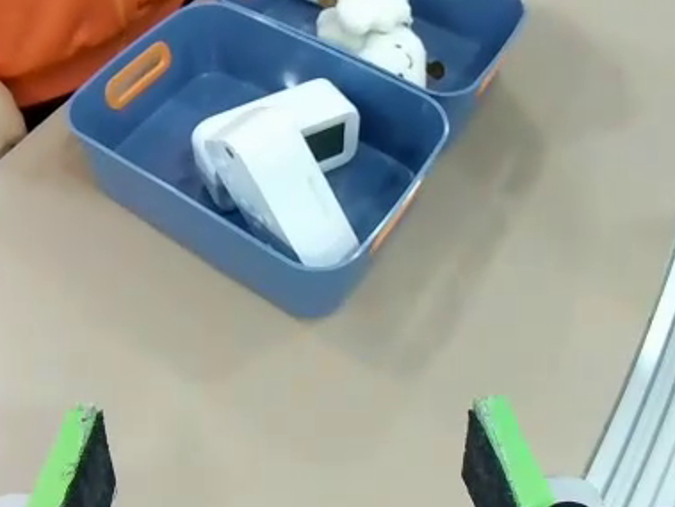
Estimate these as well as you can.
Could you estimate how far pixel 170,281 is from the camera, in centimetres? Roughly is fine. Write numbers in words.

fifty-three centimetres

Could you estimate how far pixel 155,285 is from the camera, in centimetres? Roughly is fine. Write numbers in words.

fifty-two centimetres

Could you estimate how far pixel 508,123 is from the camera, in centimetres? Roughly is fine. Write numbers in words.

sixty-five centimetres

Could you estimate how far pixel 674,137 is from the camera, in centimetres? Roughly is fine. Write numbers in words.

sixty-seven centimetres

Could you estimate how far pixel 529,431 is from the camera, in centimetres? Roughly is fine. Write numbers in words.

forty-eight centimetres

Could you estimate how far pixel 287,306 is from the camera, in centimetres? Roughly is fine. Write numbers in words.

fifty centimetres

How distant is pixel 170,281 from pixel 529,431, in centimetres? Roughly is fine. Write numbers in words.

thirty-two centimetres

